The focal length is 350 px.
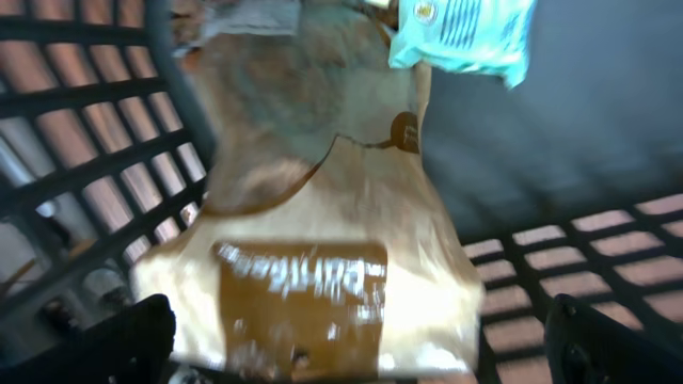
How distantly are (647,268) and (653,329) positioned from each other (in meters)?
0.039

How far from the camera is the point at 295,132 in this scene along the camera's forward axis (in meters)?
0.153

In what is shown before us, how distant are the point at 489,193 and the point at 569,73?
0.085 meters

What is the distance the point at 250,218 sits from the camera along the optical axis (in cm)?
13.7

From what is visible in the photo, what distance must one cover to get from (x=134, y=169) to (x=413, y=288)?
15.9 cm

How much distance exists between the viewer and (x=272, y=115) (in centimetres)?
15.8

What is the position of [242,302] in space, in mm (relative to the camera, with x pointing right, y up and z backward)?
(-42, -46, -145)

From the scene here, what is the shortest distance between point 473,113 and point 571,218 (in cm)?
9.5

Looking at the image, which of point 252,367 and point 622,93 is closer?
point 252,367

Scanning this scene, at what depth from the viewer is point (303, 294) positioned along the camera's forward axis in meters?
0.140

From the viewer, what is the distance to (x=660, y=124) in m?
0.204

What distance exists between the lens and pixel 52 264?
14.2cm

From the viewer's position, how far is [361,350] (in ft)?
0.482

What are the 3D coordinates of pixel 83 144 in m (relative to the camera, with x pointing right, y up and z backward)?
(-0.125, 0.024, -0.166)

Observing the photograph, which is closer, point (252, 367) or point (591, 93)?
point (252, 367)

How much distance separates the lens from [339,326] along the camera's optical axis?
5.65 inches

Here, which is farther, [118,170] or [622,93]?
[622,93]

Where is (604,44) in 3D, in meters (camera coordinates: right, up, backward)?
(0.148, 0.084, -0.194)

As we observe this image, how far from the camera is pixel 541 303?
18.0 centimetres

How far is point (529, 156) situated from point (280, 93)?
0.533 feet

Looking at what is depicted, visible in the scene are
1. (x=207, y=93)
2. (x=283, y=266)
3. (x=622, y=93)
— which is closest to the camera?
(x=283, y=266)

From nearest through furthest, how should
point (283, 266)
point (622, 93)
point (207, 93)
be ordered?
1. point (283, 266)
2. point (207, 93)
3. point (622, 93)

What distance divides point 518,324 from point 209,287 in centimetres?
14.9
